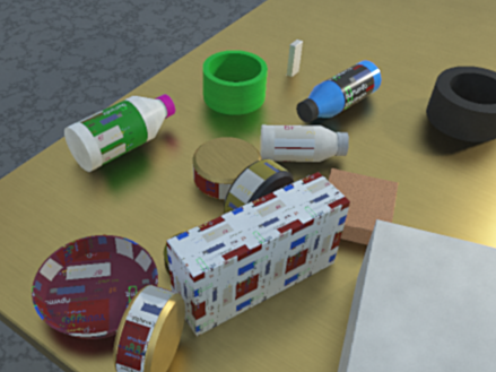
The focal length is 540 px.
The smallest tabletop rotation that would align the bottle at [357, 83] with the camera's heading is 45 deg.
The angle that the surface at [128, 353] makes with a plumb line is 34 deg.
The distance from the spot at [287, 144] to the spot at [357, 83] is 166 millimetres.
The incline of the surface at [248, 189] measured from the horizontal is 37 deg.
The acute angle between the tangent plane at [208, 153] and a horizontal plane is 0 deg.
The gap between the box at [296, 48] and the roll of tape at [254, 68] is 54 millimetres.
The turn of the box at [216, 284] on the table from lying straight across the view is 34 deg.
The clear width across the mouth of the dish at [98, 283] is 122 millimetres.
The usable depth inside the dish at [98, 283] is 17 millimetres.
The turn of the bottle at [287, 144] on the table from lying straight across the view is 1 deg.
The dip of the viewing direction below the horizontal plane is 43 deg.
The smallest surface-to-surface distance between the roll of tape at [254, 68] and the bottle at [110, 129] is 65 millimetres.
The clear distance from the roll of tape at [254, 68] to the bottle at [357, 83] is 58 millimetres.
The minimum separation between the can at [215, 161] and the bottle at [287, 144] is 6 millimetres.
